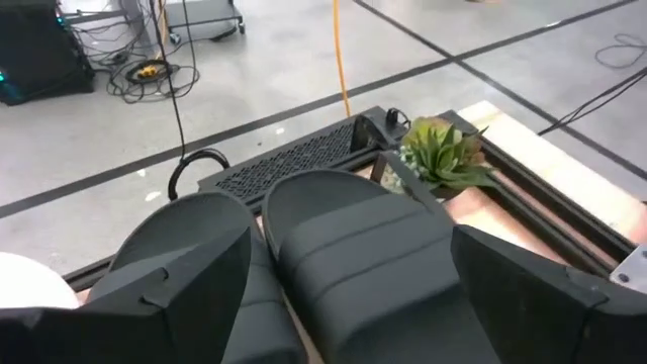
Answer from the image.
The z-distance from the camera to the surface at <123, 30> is 218 centimeters.
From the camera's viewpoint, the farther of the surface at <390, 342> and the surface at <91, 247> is the surface at <91, 247>.
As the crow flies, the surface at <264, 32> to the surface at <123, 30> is 97 centimeters.
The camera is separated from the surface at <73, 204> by 140 centimeters.
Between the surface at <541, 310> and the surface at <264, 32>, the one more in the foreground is the surface at <541, 310>.
